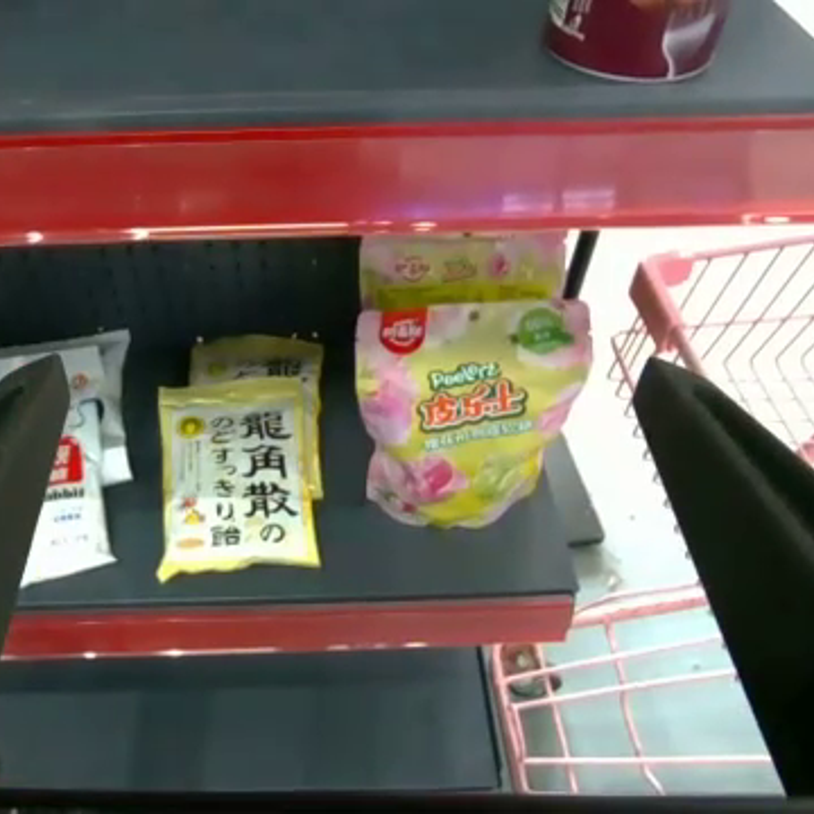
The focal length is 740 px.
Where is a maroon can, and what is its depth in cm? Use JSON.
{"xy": [634, 41], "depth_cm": 31.9}
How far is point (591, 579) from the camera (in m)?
1.240
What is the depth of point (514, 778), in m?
0.917
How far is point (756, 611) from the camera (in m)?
0.091
